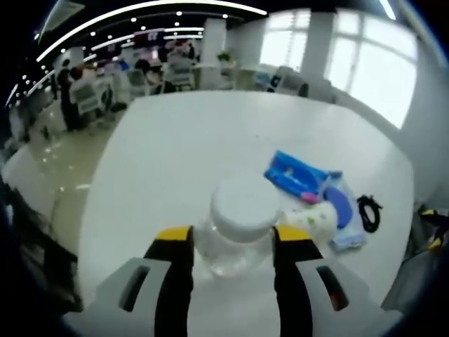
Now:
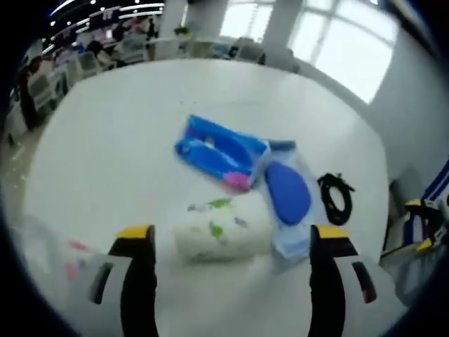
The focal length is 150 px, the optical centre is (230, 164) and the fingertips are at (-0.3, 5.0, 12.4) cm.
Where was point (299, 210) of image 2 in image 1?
[345, 219]
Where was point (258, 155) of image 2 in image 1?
[322, 181]
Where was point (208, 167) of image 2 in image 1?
[290, 188]
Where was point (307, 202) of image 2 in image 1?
[350, 214]
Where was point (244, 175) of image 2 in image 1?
[314, 194]
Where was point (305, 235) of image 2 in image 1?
[349, 235]
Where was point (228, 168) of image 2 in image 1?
[303, 189]
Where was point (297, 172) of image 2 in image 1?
[343, 193]
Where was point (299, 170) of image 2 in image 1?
[345, 192]
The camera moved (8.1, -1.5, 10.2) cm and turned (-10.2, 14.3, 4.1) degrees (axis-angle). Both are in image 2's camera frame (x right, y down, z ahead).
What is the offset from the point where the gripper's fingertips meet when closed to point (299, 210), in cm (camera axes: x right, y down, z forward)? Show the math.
Same point in image 1: (345, 219)
Lens distortion: too large to triangulate
Depth ≈ 19.8 cm
Right of the camera ≈ 10.3 cm
Down from the camera ≈ 6.9 cm
Offset = (right, down, depth) - fingertips = (10.3, 6.9, 19.8) - (-0.3, 5.0, 12.4) = (10.6, 1.9, 7.4) cm
Between the fingers? no
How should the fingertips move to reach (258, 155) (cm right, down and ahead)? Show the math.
Same point in image 1: (322, 181)
Lens distortion: too large to triangulate
Depth ≈ 20.4 cm
Right of the camera = (x - centre x) * depth / focal length = (258 - 230) * 20.4 / 150 = 3.8 cm
Down from the camera = (y - centre y) * depth / focal length = (155 - 164) * 20.4 / 150 = -1.2 cm
Offset = (right, down, depth) - fingertips = (3.8, -1.2, 20.4) - (-0.3, 5.0, 12.4) = (4.1, -6.2, 8.0) cm
Between the fingers? no
